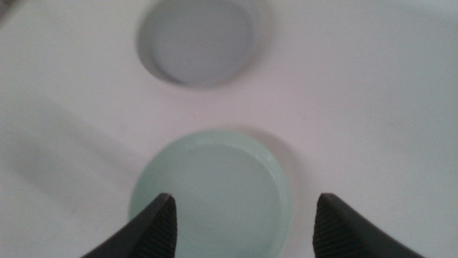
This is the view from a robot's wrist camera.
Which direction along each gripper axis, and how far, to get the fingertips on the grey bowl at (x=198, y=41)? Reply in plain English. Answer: For the tool tip to get to the grey bowl at (x=198, y=41), move it 2.0 inches left, 1.2 inches up and 15.6 inches forward.
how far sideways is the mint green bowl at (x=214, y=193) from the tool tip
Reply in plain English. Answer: With respect to the gripper tips, the lateral displacement of the mint green bowl at (x=214, y=193) is 0.9 inches left.
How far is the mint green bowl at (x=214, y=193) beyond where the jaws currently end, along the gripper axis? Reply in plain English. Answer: Moving straight along its axis, the tool tip reaches the level of the mint green bowl at (x=214, y=193) after 8.8 inches.
